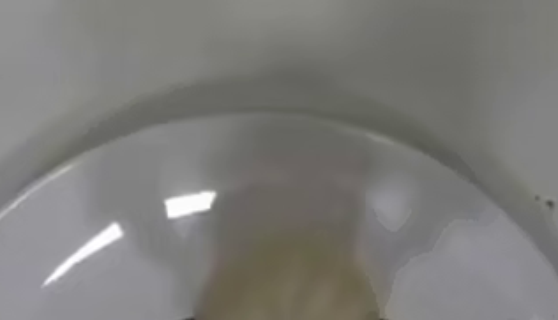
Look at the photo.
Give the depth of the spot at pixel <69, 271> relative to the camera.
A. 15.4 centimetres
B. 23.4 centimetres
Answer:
B. 23.4 centimetres
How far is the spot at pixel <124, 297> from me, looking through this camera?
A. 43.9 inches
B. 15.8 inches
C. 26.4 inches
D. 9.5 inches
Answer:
D. 9.5 inches
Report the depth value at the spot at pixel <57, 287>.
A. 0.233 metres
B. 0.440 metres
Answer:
A. 0.233 metres
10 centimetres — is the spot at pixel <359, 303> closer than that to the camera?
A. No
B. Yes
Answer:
A. No
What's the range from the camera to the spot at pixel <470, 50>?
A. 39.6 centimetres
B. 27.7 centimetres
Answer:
B. 27.7 centimetres
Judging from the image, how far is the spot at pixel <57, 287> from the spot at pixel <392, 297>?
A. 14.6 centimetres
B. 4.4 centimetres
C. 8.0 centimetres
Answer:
A. 14.6 centimetres
